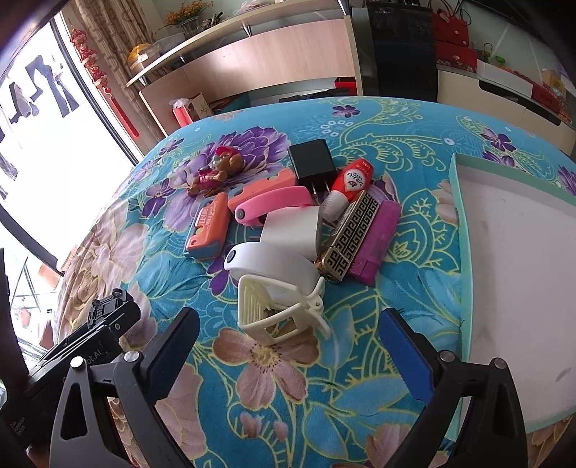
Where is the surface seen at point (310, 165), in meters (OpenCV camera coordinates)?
(0.023, -0.078, 0.198)

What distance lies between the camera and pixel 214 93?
1.284 m

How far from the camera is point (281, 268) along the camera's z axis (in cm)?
12.3

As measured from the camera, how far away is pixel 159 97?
1013 mm

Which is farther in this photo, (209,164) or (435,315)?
(209,164)

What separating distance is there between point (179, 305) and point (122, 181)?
402mm

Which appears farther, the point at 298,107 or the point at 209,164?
the point at 298,107

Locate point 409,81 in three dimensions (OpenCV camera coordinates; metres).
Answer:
(0.634, -0.857, 0.765)

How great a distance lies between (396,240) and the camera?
0.161 metres

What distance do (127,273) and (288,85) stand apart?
1.630 meters

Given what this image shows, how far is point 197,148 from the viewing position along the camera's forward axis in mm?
344

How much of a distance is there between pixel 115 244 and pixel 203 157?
0.198 meters

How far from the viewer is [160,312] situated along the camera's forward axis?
17.5 centimetres

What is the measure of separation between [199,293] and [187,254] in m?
0.042

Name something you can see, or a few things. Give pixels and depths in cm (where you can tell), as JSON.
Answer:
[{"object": "pink case", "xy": [274, 207], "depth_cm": 16.3}, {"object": "black charger", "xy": [311, 160], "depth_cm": 20.0}, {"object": "teal-rimmed tray", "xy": [463, 252], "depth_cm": 12.1}, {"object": "white clip", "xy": [277, 310]}]

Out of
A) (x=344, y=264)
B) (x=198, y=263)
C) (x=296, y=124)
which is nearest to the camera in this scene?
(x=344, y=264)

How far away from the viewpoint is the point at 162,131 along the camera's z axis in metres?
1.146

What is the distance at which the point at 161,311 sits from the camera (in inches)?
6.89
